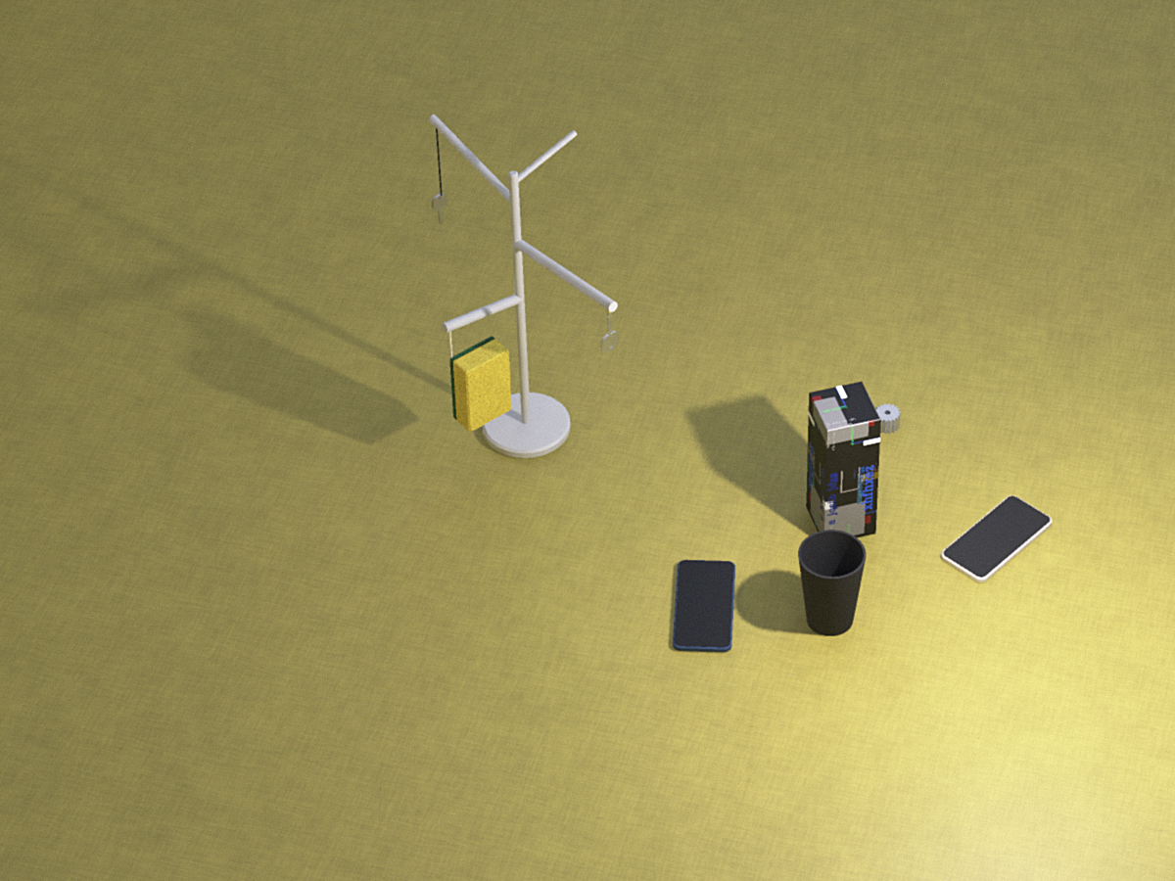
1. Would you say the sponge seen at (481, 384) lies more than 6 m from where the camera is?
no
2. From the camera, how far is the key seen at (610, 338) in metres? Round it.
approximately 4.2 m
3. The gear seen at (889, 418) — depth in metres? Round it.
approximately 4.5 m
